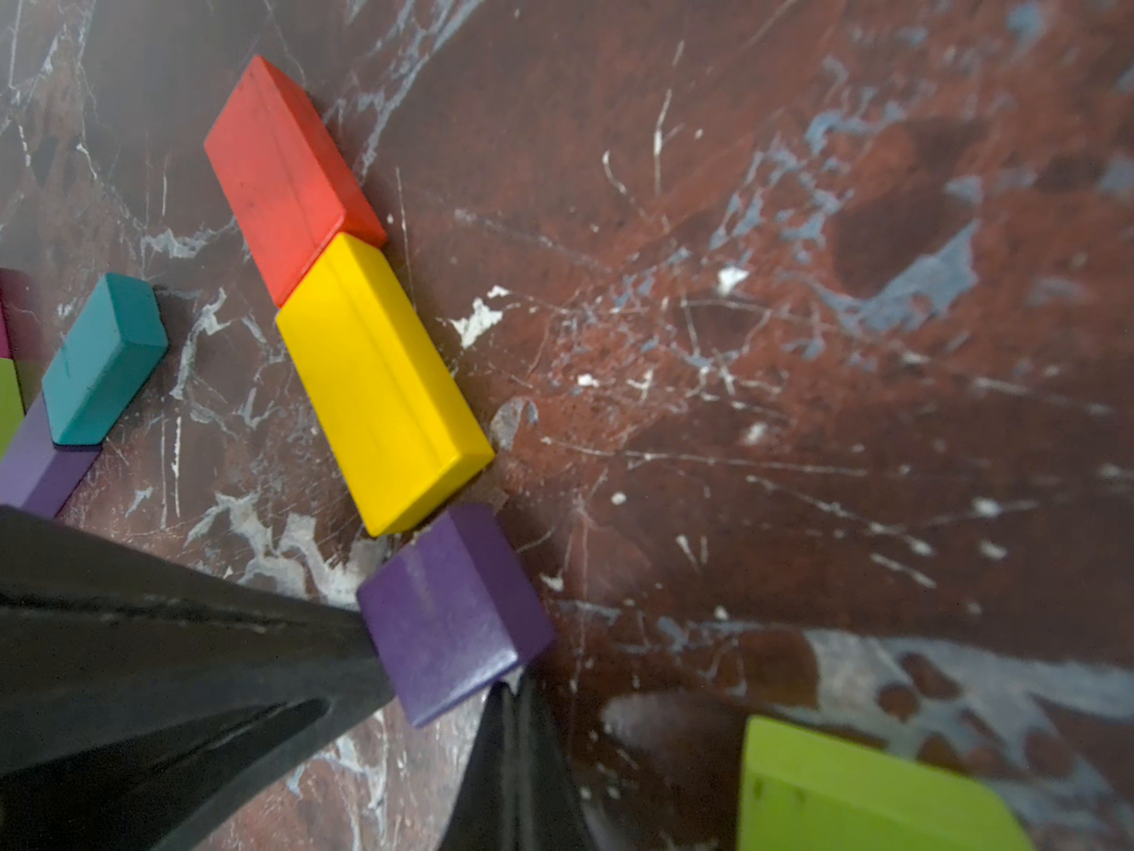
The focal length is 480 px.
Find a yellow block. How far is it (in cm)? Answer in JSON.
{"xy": [403, 432], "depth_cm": 9.8}
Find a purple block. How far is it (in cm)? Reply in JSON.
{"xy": [455, 618], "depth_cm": 8.9}
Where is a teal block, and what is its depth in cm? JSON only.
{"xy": [115, 344], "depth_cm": 15.8}
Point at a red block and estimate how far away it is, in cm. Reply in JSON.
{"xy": [285, 175], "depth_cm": 11.8}
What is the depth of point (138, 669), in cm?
7.4
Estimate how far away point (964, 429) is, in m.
0.07
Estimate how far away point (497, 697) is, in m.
0.09
